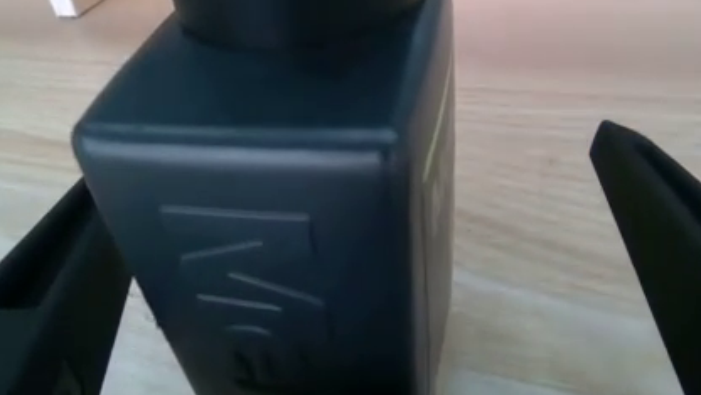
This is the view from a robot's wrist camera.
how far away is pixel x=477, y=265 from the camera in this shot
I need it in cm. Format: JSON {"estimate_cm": 16.1}
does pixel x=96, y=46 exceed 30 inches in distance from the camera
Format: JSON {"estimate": false}
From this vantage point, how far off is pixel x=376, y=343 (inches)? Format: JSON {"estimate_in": 2.6}
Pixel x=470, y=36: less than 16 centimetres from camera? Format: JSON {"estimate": false}
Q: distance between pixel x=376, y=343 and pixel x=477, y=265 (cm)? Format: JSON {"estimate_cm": 10.2}
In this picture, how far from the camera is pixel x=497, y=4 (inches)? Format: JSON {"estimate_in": 11.3}
